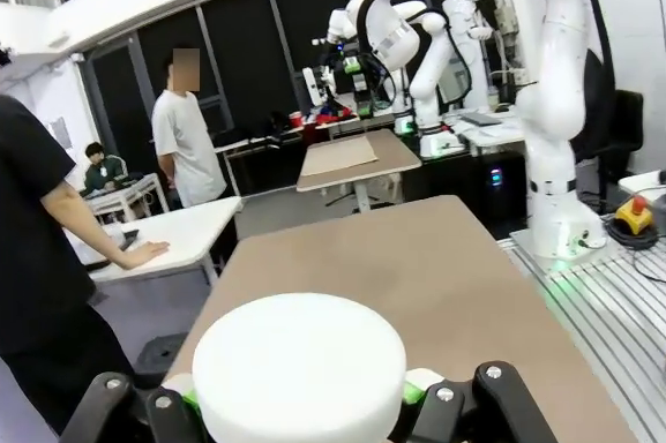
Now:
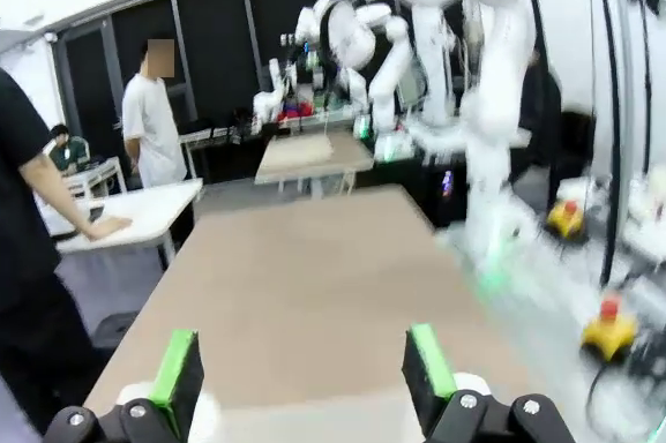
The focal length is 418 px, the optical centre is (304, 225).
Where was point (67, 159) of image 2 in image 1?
[104, 178]
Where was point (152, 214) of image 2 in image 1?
[189, 236]
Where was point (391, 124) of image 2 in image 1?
[436, 121]
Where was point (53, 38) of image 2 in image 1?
[80, 58]
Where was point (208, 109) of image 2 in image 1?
[244, 118]
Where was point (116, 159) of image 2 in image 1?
[153, 175]
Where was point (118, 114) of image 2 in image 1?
[152, 130]
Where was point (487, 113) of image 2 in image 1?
[549, 110]
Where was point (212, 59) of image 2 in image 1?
[244, 67]
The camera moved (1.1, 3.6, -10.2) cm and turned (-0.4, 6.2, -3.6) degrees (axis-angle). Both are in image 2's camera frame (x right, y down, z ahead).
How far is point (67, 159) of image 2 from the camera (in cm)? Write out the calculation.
Match in image 1: (104, 178)
Lens distortion: too large to triangulate
Depth by eye ≈ 409.9 cm
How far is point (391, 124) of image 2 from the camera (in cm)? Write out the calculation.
Match in image 1: (436, 121)
Lens distortion: too large to triangulate
Depth by eye ≈ 206.5 cm
